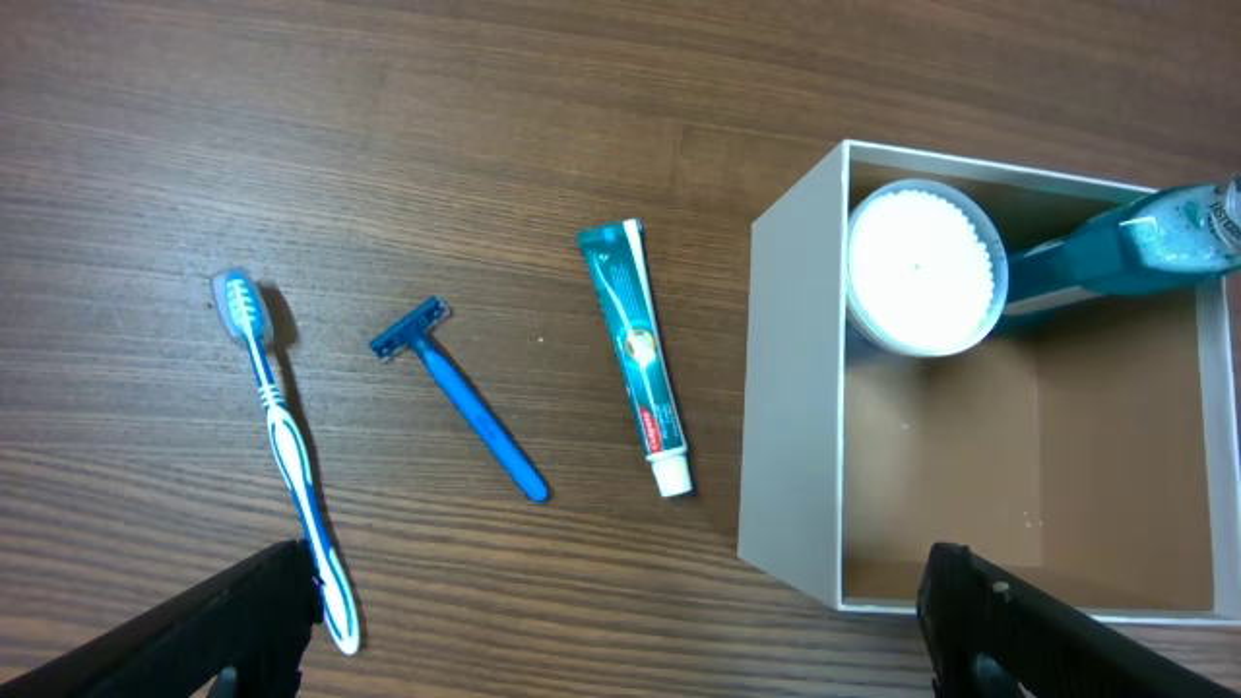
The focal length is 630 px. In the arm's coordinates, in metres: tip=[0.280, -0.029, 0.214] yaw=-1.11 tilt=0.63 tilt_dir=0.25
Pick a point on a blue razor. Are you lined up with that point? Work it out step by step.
Blue razor: pixel (408, 332)
Going straight down, the gripper lands at: (549, 487)
Gap right in the image ≈ -0.071 m
Gap up in the image ≈ 0.074 m
Image right, in the arm's axes = (cos(yaw), sin(yaw)) = (cos(-1.11), sin(-1.11)) = (0.445, -0.896)
Image up, in the arm's axes = (-sin(yaw), cos(yaw)) = (0.896, 0.445)
Move = gap right × image right + gap up × image up = -0.071 × (0.445, -0.896) + 0.074 × (0.896, 0.445) = (0.035, 0.097) m
Goal = tip + move = (0.280, -0.029) + (0.035, 0.097) = (0.315, 0.068) m
Length of the move = √(0.035² + 0.097²) = 0.103 m
Lined up (within 0.02 m)? 0.103 ≥ 0.02, so no
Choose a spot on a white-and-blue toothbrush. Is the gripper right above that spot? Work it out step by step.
White-and-blue toothbrush: pixel (239, 301)
Going straight down, the gripper lands at: (549, 487)
Gap right in the image ≈ -0.144 m
Gap up in the image ≈ 0.083 m
Image right, in the arm's axes = (cos(yaw), sin(yaw)) = (cos(-1.11), sin(-1.11)) = (0.445, -0.896)
Image up, in the arm's axes = (-sin(yaw), cos(yaw)) = (0.896, 0.445)
Move = gap right × image right + gap up × image up = -0.144 × (0.445, -0.896) + 0.083 × (0.896, 0.445) = (0.010, 0.166) m
Goal = tip + move = (0.280, -0.029) + (0.010, 0.166) = (0.290, 0.137) m
Length of the move = √(0.010² + 0.166²) = 0.166 m
Lined up (within 0.02 m)? 0.166 ≥ 0.02, so no
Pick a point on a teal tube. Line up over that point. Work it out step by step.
Teal tube: pixel (609, 243)
Going straight down, the gripper lands at: (549, 487)
Gap right in the image ≈ 0.027 m
Gap up in the image ≈ 0.126 m
Image right, in the arm's axes = (cos(yaw), sin(yaw)) = (cos(-1.11), sin(-1.11)) = (0.445, -0.896)
Image up, in the arm's axes = (-sin(yaw), cos(yaw)) = (0.896, 0.445)
Move = gap right × image right + gap up × image up = 0.027 × (0.445, -0.896) + 0.126 × (0.896, 0.445) = (0.125, 0.032) m
Goal = tip + move = (0.280, -0.029) + (0.125, 0.032) = (0.405, 0.003) m
Length of the move = √(0.125² + 0.032²) = 0.129 m
Lined up already (within 0.02 m)? 0.129 ≥ 0.02, so no
